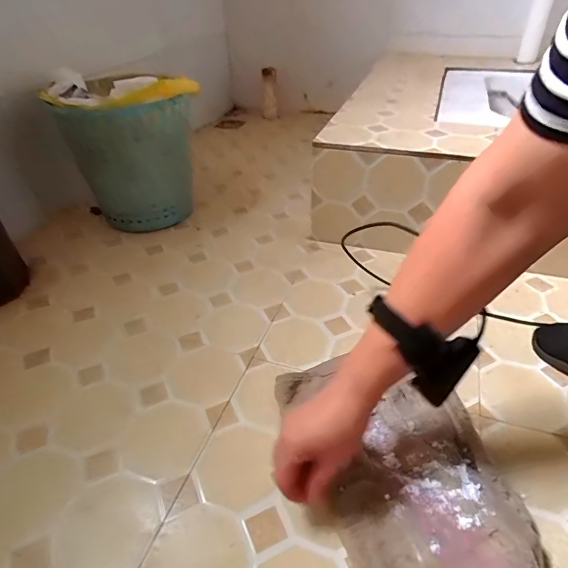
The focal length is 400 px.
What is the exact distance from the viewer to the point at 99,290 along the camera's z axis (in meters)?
0.675

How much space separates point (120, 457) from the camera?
45.9 centimetres

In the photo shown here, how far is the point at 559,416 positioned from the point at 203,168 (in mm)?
869

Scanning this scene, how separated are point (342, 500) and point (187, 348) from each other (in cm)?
28.8

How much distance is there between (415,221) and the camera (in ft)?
2.319

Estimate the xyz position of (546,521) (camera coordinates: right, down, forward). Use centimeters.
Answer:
(25.4, 23.0, 38.9)

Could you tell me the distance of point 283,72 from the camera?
4.715 ft

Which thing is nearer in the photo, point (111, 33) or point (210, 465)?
point (210, 465)

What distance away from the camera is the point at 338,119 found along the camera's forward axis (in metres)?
0.777

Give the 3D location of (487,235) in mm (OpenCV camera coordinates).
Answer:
(155, -37, 306)

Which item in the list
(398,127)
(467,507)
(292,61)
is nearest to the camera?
(467,507)

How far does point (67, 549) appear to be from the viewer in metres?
0.388

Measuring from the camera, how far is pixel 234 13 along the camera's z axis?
1156 mm

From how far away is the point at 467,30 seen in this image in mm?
1238

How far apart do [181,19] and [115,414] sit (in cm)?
87.9

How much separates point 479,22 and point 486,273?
129.7cm

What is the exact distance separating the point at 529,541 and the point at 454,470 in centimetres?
7.8

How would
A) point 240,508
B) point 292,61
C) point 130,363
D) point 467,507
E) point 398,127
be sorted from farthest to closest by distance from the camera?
1. point 292,61
2. point 398,127
3. point 130,363
4. point 240,508
5. point 467,507

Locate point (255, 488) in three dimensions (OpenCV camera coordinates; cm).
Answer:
(-3.0, 21.6, 42.4)

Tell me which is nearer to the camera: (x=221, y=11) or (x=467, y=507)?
(x=467, y=507)

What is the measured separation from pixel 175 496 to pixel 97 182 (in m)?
0.572

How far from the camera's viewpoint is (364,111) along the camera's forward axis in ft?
2.670

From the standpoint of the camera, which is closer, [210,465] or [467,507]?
[467,507]
